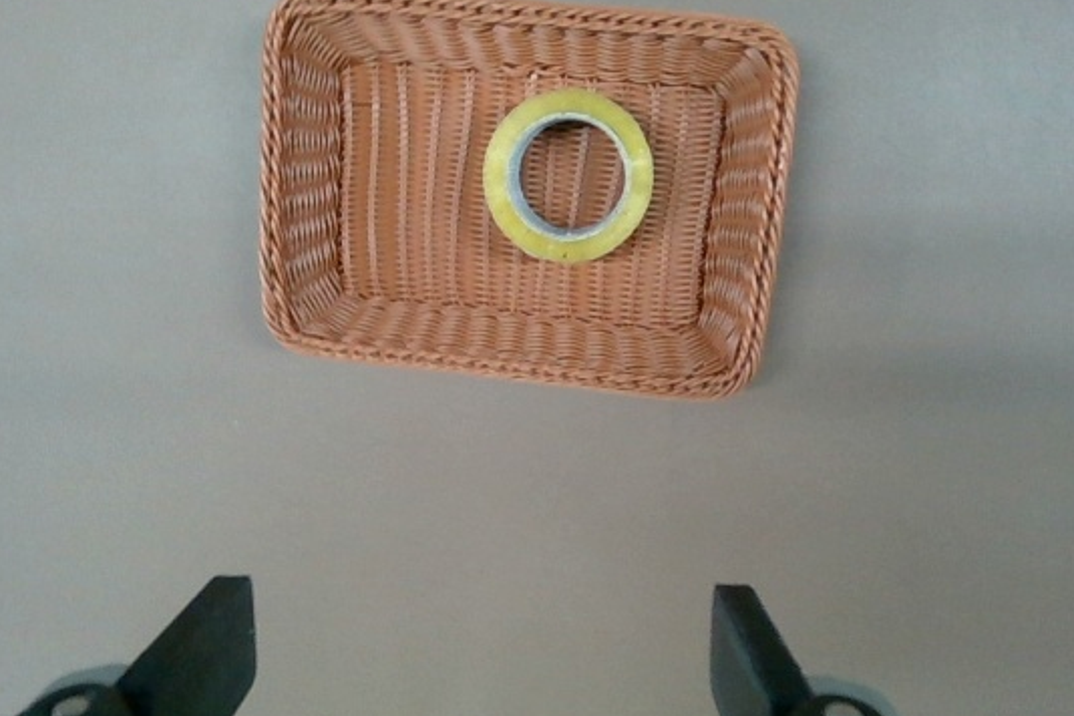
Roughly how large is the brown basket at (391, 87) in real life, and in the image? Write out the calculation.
Real size ~ 34.5 cm
Edge pixels: (262, 170), (781, 213)
Apparent size = sqrt((781 - 262)**2 + (213 - 170)**2) = 521 px
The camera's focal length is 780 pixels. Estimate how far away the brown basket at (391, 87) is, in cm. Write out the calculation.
Depth = focal length * real size / apparent size = 780 * 34.5 / 521 = 51.7 cm
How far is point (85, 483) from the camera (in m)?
0.657
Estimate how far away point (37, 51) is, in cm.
58.5
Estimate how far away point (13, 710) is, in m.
0.711
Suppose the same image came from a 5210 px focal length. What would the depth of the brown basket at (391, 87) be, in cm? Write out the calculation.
Depth = focal length * real size / apparent size = 5210 * 34.5 / 521 = 345.0 cm
